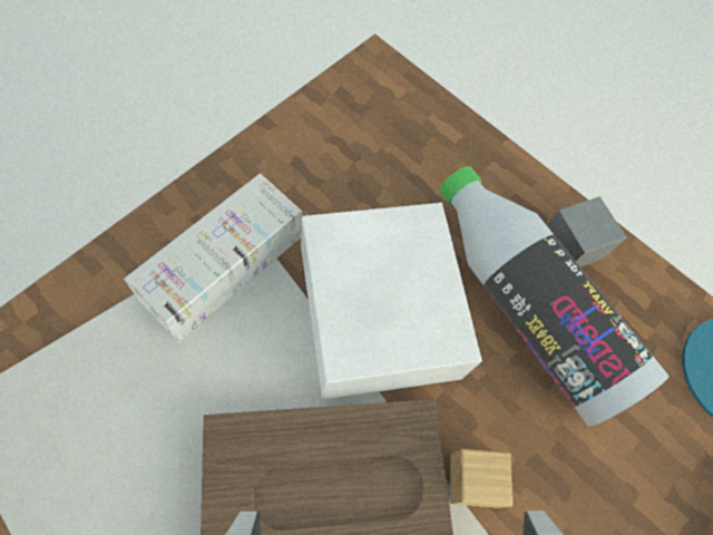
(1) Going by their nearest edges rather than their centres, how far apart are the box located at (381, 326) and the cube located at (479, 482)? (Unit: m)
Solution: 0.05m
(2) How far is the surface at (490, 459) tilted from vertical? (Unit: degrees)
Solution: 90°
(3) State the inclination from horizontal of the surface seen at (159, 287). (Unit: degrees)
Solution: 0°
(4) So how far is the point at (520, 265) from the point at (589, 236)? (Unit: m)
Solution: 0.07m
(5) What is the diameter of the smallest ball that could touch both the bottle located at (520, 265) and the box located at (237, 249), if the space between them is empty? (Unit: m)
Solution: 0.11m
